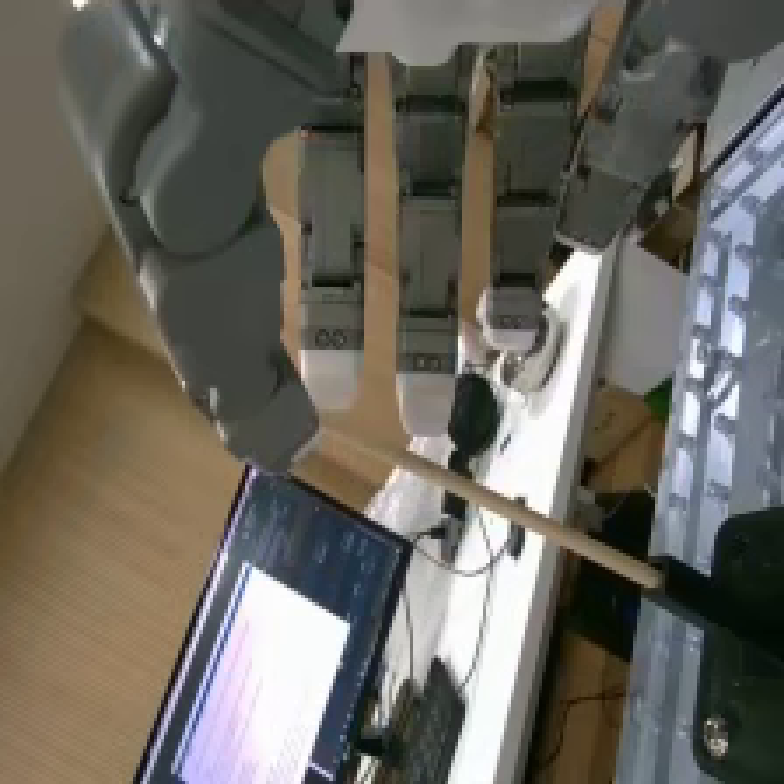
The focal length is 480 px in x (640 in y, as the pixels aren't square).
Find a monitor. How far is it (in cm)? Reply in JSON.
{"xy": [274, 673], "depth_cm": 80.3}
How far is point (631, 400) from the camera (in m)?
1.805
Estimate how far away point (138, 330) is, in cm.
237.9
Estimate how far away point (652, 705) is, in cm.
20.3
